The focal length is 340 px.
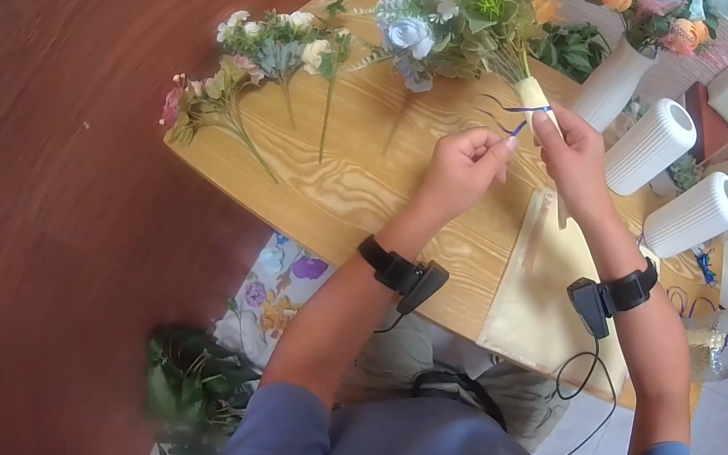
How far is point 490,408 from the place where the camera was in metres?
0.512

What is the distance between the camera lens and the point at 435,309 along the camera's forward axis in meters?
0.447

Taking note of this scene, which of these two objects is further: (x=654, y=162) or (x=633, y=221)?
(x=633, y=221)

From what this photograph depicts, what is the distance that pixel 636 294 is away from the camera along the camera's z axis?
24.6 centimetres

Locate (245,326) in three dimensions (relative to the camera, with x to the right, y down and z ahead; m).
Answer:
(-0.441, 0.359, 1.133)

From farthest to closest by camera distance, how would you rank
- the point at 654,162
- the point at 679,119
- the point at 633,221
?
the point at 633,221 → the point at 654,162 → the point at 679,119

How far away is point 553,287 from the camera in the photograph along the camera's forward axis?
435 mm

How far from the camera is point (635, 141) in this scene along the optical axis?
400mm

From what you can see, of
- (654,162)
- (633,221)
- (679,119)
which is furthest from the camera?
(633,221)

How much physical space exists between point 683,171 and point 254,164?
0.792 meters

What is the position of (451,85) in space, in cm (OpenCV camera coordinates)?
(16.2, -27.3, 58.7)

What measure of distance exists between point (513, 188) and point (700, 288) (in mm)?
484

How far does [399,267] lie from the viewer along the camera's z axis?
0.353 metres

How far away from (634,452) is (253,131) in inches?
28.07

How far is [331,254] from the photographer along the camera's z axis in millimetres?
482

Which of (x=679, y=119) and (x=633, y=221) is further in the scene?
(x=633, y=221)

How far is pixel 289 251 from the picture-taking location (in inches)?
48.23

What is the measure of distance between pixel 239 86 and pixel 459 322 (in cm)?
55.6

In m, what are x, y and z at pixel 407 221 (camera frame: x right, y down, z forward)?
(0.046, -0.006, 0.351)

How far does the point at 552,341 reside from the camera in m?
0.411

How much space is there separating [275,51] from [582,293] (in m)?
0.634

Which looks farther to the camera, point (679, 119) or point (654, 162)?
point (654, 162)

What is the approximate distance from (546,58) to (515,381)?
117.5 centimetres
